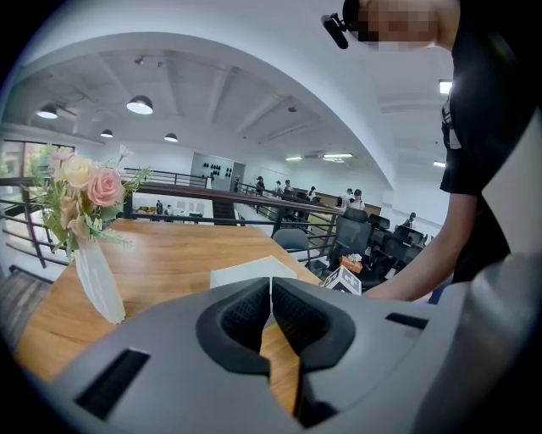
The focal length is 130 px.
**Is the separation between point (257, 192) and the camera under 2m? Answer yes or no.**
no

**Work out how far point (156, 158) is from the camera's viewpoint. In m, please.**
4.43

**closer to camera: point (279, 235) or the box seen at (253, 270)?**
box seen at (253, 270)

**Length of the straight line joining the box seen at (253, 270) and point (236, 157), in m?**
6.39

